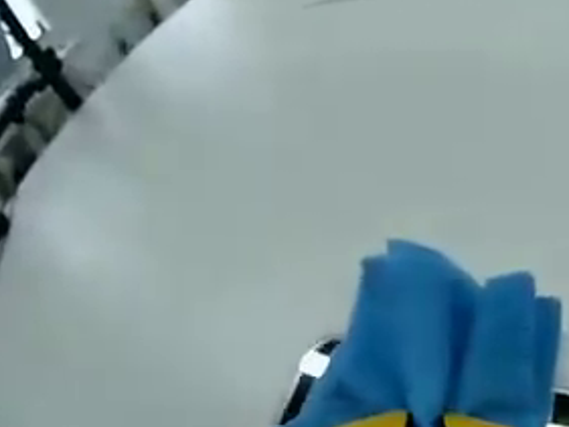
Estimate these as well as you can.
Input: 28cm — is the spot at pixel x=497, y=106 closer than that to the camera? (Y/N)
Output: Y.
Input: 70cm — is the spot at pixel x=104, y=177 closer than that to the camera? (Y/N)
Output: Y.
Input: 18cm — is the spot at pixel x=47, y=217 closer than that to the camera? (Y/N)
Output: N.
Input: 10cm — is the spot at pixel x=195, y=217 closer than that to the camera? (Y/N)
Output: N.
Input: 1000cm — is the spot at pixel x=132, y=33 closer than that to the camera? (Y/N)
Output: Y.
